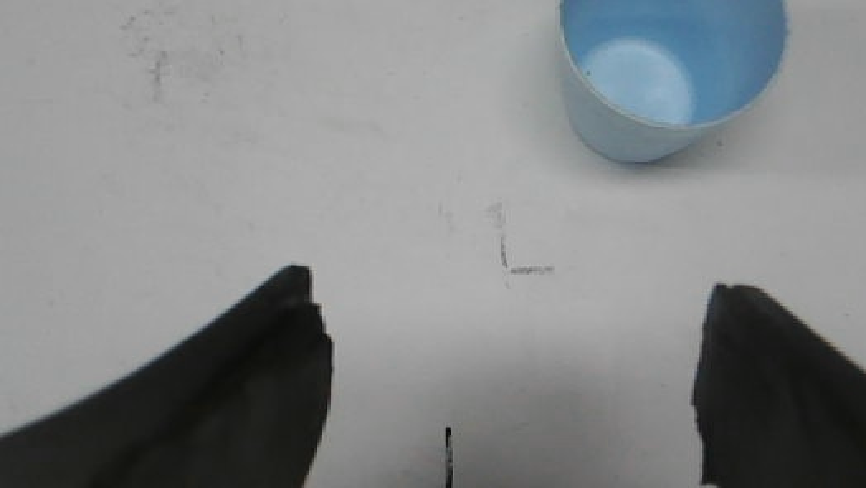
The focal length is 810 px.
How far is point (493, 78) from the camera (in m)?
0.340
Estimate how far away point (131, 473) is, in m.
0.068
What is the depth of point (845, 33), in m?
0.355
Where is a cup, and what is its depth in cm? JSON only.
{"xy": [670, 14], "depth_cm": 32.4}
